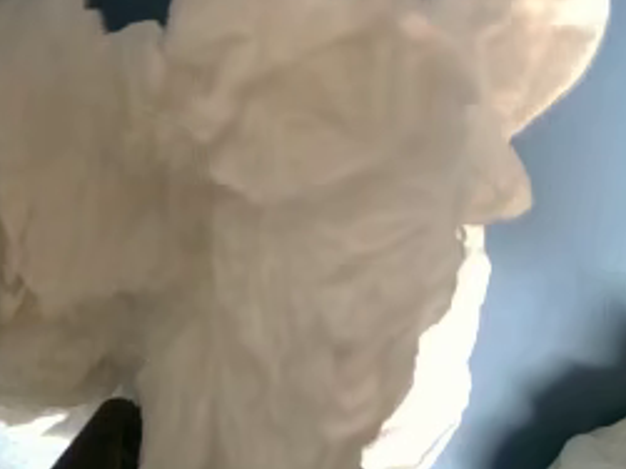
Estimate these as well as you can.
depth to the point at [180, 23]:
3.0 inches.
the point at [507, 61] camera depth:
3.6 inches.
the point at [567, 283] depth:
4.7 inches.
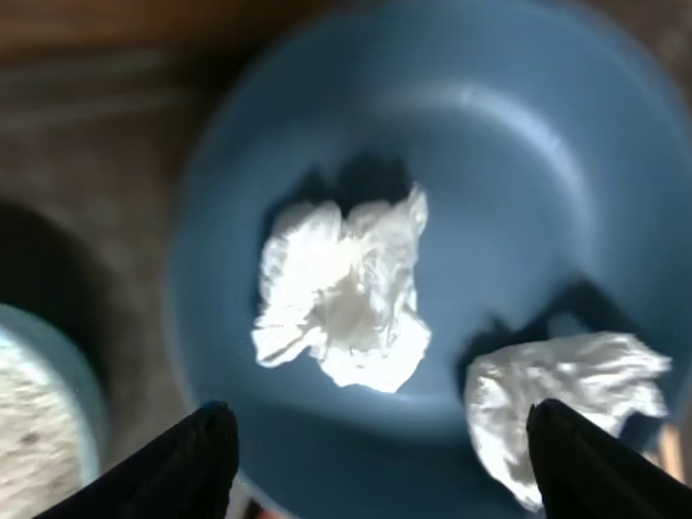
depth to the point at [459, 117]:
7.8 inches.
the point at [284, 199] camera depth:
7.4 inches.
the point at [253, 310] depth:
7.2 inches.
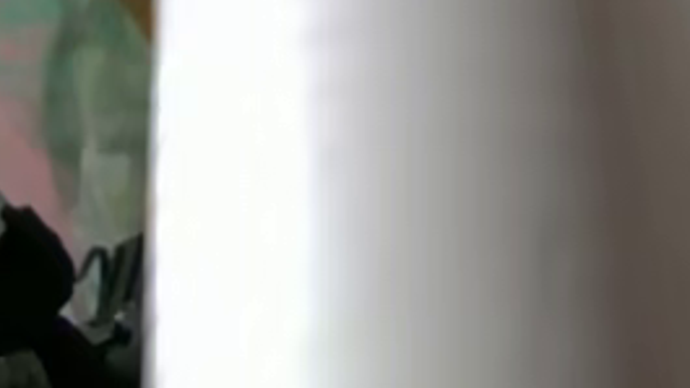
depth to the point at [537, 269]:
2.7 inches.
the point at [266, 69] camera depth:
3.2 inches.
the point at [675, 180] depth:
3.0 inches.
